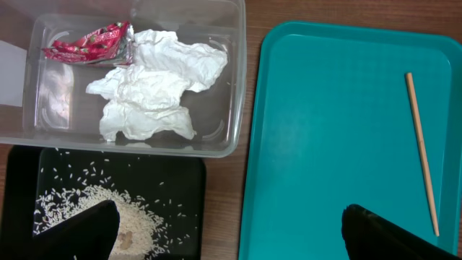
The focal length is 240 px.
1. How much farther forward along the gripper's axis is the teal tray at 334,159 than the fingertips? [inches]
about 8.8 in
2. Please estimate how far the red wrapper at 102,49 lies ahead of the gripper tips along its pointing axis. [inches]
about 10.3 in
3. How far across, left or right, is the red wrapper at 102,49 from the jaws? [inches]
left 7.0 in
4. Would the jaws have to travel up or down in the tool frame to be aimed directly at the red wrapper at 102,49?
up
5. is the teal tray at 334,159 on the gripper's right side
yep
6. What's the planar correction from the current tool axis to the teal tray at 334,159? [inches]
right 6.0 in, then down 4.7 in
